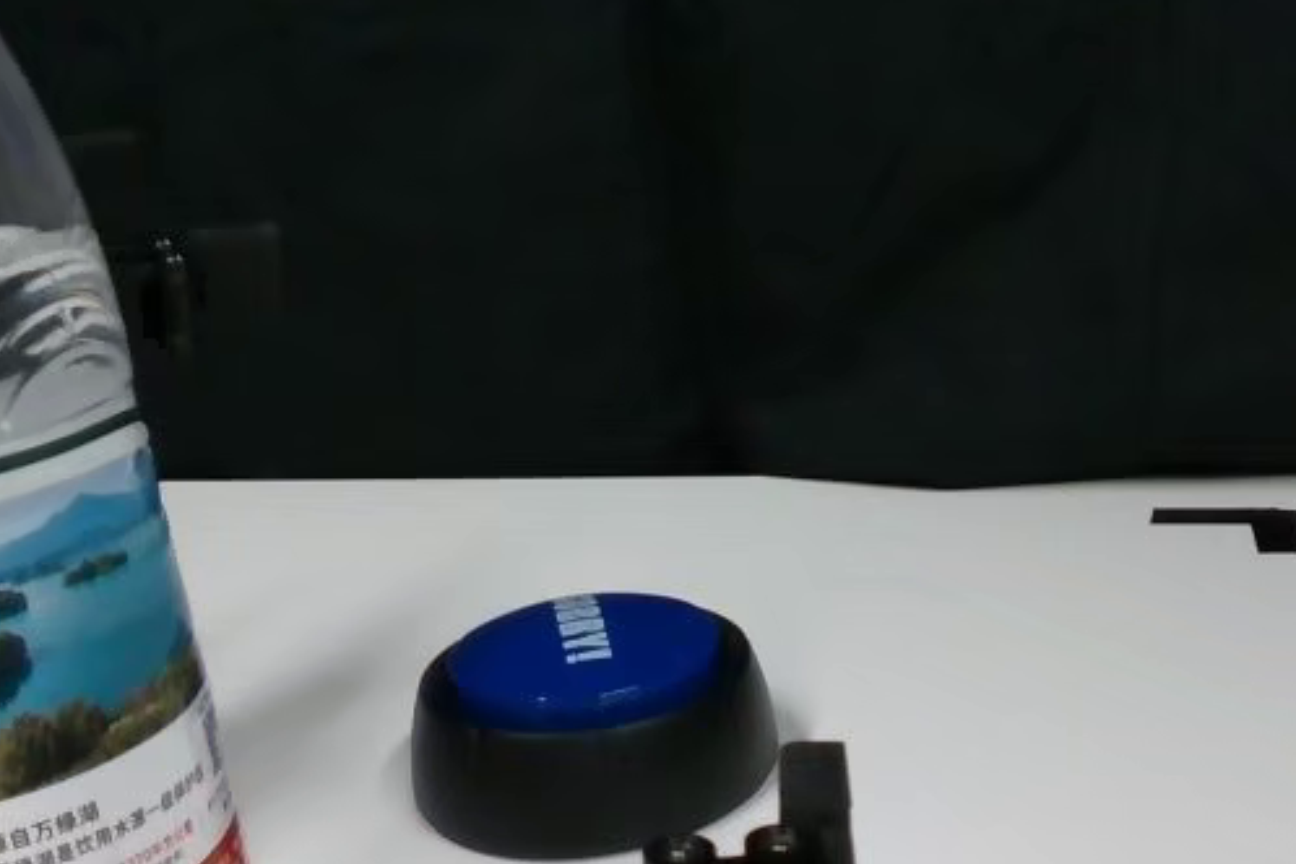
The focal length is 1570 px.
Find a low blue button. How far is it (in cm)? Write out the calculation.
Location: (584, 662)
Opposite edges: (451, 676), (718, 649)
Apparent size = √((718 - 451)² + (676 - 649)²) = 268 px
True size ≈ 6.2 cm
Distance from the camera = focal length · true size / apparent size = 1570 · 6.2 / 268 = 36.3 cm
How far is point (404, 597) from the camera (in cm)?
50.7
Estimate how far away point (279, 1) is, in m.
0.55
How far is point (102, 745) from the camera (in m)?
0.23
